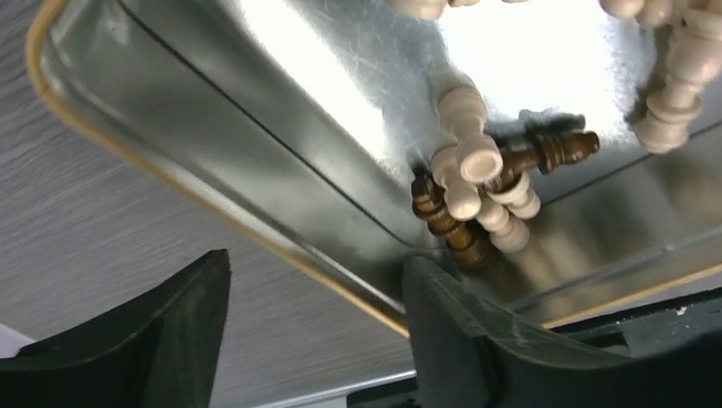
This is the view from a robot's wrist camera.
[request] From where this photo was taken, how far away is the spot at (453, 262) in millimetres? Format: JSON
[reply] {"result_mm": 220}
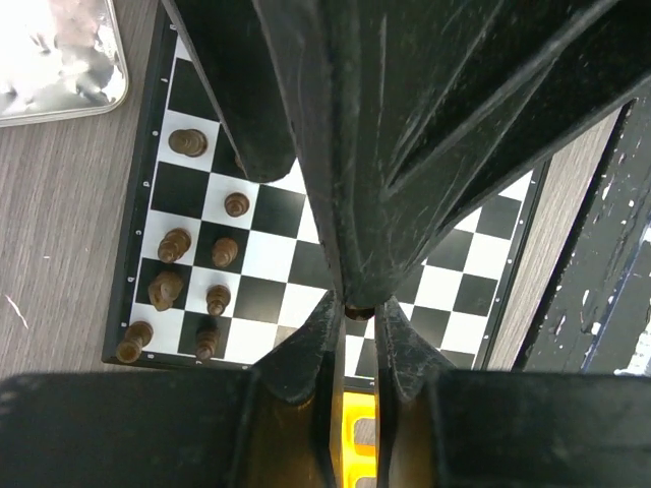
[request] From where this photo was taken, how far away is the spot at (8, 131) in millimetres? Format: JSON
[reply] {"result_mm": 285}
